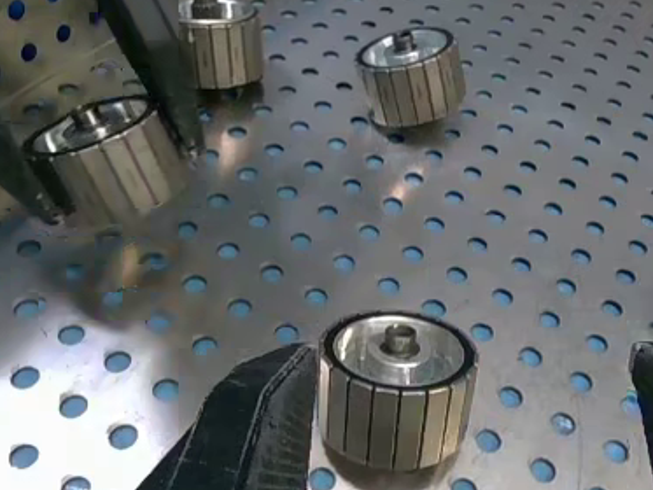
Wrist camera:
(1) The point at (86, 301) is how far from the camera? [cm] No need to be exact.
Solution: 19 centimeters
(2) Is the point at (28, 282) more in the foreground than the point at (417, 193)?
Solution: yes
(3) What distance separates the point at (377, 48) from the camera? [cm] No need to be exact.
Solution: 25 centimeters
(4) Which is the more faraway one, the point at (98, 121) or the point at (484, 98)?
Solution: the point at (484, 98)
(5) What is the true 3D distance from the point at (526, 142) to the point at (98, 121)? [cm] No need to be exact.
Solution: 15 centimeters
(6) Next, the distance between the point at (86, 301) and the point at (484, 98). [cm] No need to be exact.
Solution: 16 centimeters
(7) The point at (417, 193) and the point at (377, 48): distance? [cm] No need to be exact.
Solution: 6 centimeters
